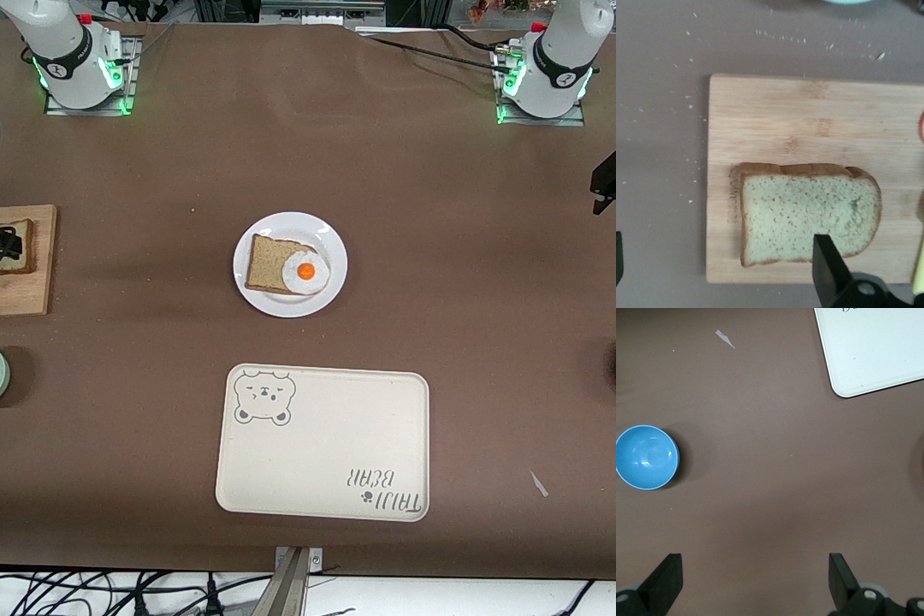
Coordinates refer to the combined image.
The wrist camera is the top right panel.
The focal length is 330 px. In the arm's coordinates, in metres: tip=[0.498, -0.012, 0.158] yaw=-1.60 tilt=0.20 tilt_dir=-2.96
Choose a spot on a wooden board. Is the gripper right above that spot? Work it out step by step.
Wooden board: at (823, 115)
Going straight down, the gripper lands at: (721, 137)
Error right in the picture ~ 0.096 m
Error up in the picture ~ 0.020 m
Picture right, in the arm's axes = (cos(yaw), sin(yaw)) = (cos(-1.60), sin(-1.60)) = (-0.029, -1.000)
Picture up, in the arm's axes = (-sin(yaw), cos(yaw)) = (1.000, -0.029)
Move = error right * picture right + error up * picture up = 0.096 * (-0.029, -1.000) + 0.020 * (1.000, -0.029) = (0.017, -0.097) m
Target = tip + move = (0.498, -0.012) + (0.017, -0.097) = (0.515, -0.109) m
Length of the move = sqrt(0.017**2 + (-0.097)**2) = 0.098 m
Lined up (within 0.02 m)? 0.098 >= 0.02, so no
